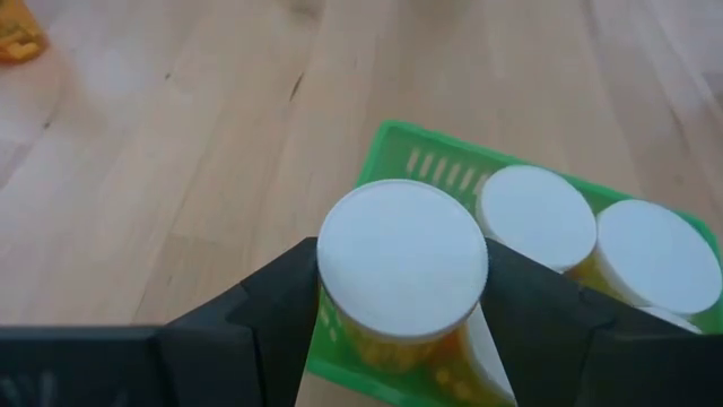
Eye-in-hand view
The width across the white cap at 400,247 works out to 4.3 centimetres.
As for the white cap at 400,247 and the basket at 418,154, the farther away is the basket.
